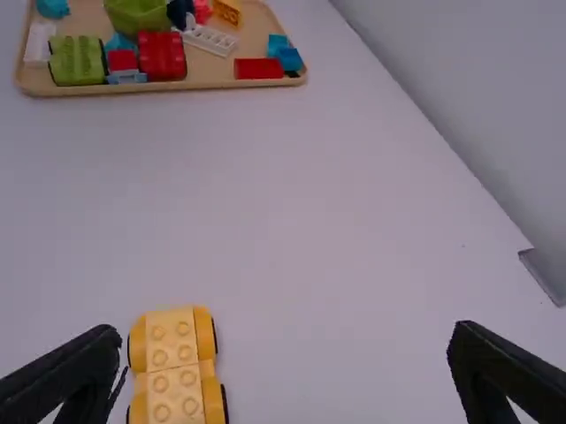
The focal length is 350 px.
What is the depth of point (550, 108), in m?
0.37
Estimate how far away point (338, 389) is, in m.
0.26
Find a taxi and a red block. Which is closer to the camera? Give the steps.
Taxi: at (172, 353), depth ≈ 22.4 cm
Red block: at (258, 68), depth ≈ 48.3 cm
Compare the depths: 22.4 < 48.3
Closer: taxi
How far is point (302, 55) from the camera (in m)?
0.57
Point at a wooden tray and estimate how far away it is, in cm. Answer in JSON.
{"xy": [209, 72], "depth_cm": 48.6}
